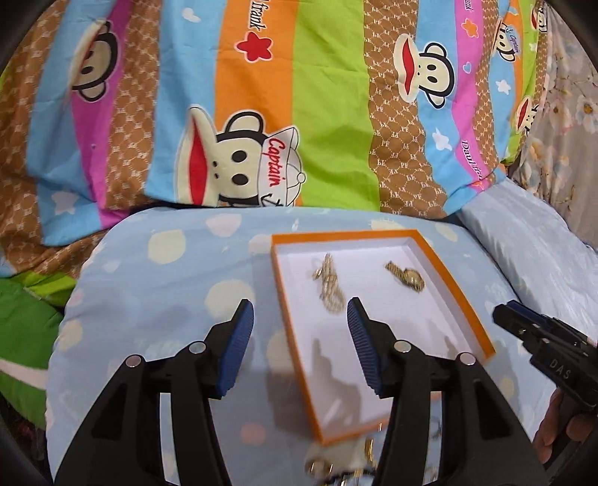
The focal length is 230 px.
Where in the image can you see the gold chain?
(329, 286)

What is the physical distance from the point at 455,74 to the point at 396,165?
0.35 m

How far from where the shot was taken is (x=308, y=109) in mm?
341

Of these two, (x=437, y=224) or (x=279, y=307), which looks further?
(x=437, y=224)

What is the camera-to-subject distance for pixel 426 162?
41.1 cm

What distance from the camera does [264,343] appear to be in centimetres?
18.9

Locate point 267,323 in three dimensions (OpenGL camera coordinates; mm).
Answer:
(-29, -75, -204)

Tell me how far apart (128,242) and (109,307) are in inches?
3.92

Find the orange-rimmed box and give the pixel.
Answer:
(452, 277)

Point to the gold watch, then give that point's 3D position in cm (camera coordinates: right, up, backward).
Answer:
[407,277], at (13.4, -4.2, -25.9)

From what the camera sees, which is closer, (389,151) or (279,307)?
(279,307)

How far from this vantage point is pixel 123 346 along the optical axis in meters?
0.15

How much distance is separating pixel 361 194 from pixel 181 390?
0.39 meters

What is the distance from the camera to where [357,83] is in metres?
0.34

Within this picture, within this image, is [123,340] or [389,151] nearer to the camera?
[123,340]

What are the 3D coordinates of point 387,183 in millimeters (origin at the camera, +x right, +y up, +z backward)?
(158, 107, -384)

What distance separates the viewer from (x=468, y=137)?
45.9 cm

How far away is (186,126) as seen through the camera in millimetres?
298

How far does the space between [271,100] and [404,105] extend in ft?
0.93

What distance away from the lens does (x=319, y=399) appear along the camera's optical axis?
156mm
